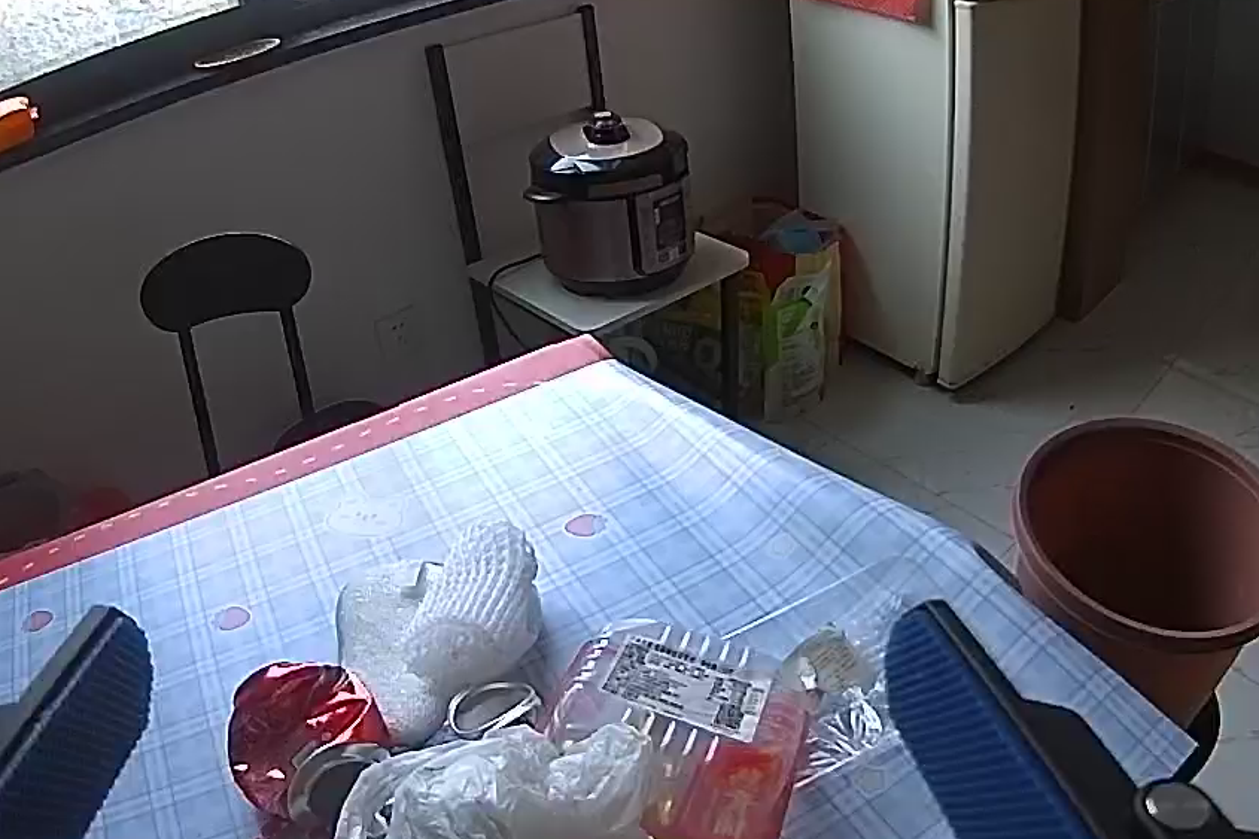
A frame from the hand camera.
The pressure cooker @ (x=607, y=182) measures 0.26 m across.
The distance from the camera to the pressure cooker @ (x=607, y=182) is 1.44 m.
